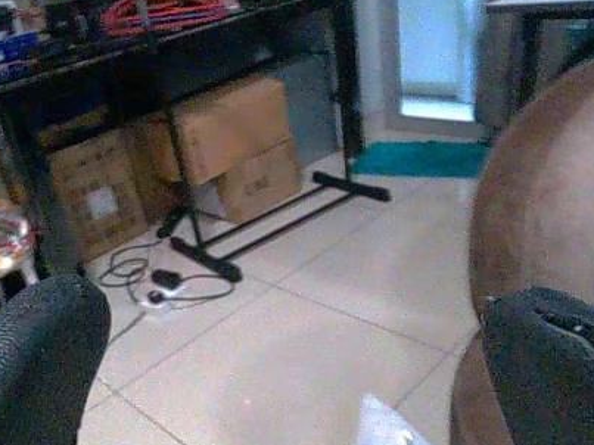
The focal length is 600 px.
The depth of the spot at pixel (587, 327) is 0.08 m.
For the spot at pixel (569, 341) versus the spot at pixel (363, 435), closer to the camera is the spot at pixel (569, 341).
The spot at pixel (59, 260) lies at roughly 1.65 m from the camera.
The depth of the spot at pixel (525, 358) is 0.08 m.
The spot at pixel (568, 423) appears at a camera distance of 0.08 m.
